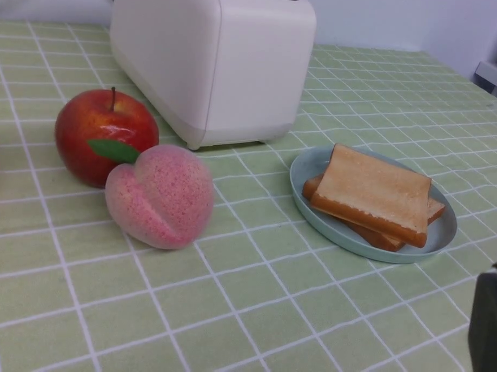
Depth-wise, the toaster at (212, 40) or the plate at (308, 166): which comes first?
the toaster
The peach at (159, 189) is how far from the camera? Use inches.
approximately 13.8 in
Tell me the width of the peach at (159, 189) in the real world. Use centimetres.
approximately 7.6 cm
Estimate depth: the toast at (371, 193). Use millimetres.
approximately 487 mm
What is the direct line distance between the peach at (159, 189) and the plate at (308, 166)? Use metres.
approximately 0.222 m
